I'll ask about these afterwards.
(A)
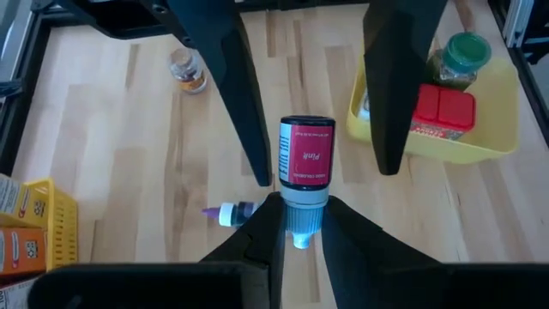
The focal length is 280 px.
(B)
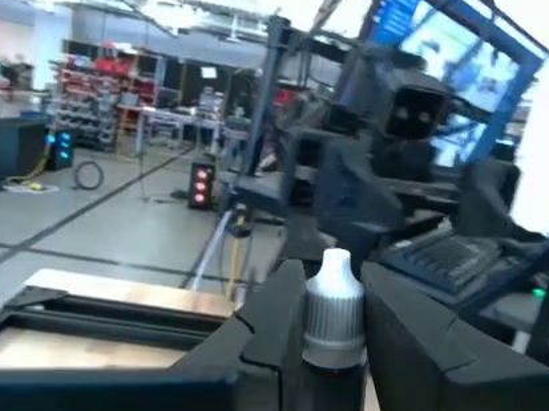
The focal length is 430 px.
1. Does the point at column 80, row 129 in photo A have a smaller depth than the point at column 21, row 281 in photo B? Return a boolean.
True
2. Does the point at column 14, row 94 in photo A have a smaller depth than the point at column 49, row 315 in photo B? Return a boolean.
True
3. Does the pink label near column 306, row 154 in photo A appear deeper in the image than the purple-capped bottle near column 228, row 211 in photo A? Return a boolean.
False
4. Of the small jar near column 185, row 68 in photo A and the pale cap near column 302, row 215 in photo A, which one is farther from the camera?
The small jar
